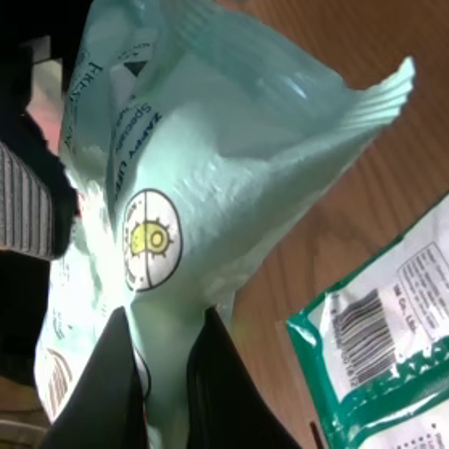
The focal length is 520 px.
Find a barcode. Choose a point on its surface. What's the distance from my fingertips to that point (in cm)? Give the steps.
Where the fingertips would meet: pixel (153, 348), depth ≈ 9.5 cm
Barcode: pixel (364, 343), depth ≈ 24.3 cm
Forward = object depth − fingertip depth = 24.3 − 9.5 = 14.8 cm
Right of the fingertips ≈ 9.9 cm
Down from the fingertips ≈ 5.3 cm
Straight-line distance = √(forward² + right² + down²) = √(14.8² + 9.9² + 5.3²) = 18.6 cm
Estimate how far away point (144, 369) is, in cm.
7.8
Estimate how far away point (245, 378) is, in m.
0.07
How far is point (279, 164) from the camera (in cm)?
7.3
